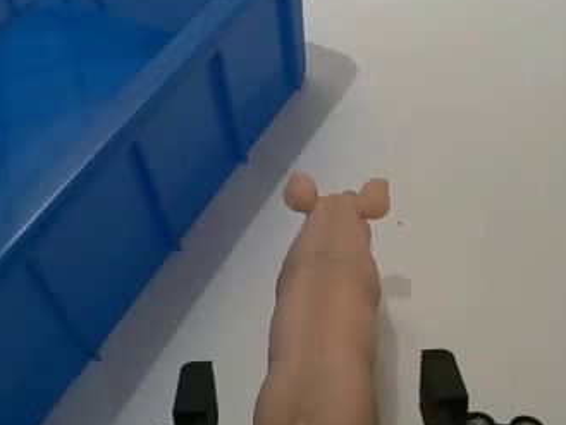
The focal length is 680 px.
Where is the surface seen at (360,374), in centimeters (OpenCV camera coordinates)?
(1.8, 3.8, 15.9)

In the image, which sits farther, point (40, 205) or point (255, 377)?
point (255, 377)

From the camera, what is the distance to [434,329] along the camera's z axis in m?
0.22

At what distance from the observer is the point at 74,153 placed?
17.9 centimetres

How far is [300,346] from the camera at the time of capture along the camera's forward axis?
16.1cm

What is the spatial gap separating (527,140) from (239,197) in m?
0.12

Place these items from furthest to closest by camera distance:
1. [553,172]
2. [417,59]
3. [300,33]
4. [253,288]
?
[417,59] → [300,33] → [553,172] → [253,288]

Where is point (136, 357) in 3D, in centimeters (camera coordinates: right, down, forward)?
(-4.7, 4.6, 21.8)

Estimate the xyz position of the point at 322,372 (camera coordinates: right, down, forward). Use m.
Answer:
(0.009, 0.037, 0.156)

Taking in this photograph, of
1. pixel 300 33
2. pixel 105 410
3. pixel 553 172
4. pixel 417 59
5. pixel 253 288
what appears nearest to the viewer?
pixel 105 410

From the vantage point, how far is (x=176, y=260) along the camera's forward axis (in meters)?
0.24

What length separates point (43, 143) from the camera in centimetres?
28.6

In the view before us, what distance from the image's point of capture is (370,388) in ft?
0.53

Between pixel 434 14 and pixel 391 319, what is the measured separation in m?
0.17

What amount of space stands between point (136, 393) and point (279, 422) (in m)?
0.07

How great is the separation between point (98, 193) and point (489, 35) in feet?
0.67

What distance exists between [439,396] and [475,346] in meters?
0.06

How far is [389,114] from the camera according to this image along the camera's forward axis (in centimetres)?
28.3

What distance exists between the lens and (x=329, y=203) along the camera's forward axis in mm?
198

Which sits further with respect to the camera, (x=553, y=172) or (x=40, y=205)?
(x=553, y=172)

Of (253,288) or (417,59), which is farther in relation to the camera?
(417,59)

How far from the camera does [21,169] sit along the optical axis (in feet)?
0.91

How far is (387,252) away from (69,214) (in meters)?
0.11
